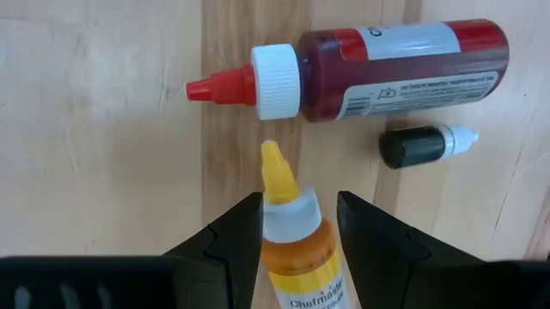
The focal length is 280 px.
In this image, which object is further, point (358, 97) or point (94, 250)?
point (94, 250)

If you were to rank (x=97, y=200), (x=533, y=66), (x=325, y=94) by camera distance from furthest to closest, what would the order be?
(x=533, y=66), (x=97, y=200), (x=325, y=94)

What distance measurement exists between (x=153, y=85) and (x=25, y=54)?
45 millimetres

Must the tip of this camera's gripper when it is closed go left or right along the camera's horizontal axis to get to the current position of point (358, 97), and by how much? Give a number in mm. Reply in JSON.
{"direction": "right", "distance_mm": 19}

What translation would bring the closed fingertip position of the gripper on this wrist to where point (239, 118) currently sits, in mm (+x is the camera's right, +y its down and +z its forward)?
(-27, -36, 14)

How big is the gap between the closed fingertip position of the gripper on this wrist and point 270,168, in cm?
1.9

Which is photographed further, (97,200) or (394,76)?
(97,200)

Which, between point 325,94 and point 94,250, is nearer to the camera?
point 325,94

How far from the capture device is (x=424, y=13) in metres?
0.127

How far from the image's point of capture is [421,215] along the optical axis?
0.160 meters

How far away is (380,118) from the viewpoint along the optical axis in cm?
13.7

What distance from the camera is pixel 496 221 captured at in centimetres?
17.3

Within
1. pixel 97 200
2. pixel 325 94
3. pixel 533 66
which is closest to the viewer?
pixel 325 94

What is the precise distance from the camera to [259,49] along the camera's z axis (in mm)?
99

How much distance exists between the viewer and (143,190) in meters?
0.124

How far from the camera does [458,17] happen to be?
13.1 cm

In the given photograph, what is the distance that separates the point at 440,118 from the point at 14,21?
0.186m

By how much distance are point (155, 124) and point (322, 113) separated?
7.0cm

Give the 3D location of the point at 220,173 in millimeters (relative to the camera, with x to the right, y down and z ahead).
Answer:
(-26, 7, 129)

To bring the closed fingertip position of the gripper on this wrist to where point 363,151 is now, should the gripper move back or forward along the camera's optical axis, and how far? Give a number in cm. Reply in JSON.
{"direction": "forward", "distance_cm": 3.1}

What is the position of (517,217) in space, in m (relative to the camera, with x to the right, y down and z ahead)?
(0.154, 0.038, 0.176)

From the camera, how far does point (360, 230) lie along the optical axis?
8.3 centimetres

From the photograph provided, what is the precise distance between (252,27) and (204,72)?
0.089 ft

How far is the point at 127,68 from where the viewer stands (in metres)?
0.109

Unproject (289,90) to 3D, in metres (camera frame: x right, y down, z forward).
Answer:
(0.004, -0.023, 0.096)

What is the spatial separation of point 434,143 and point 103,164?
0.146m

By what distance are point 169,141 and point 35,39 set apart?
59 millimetres
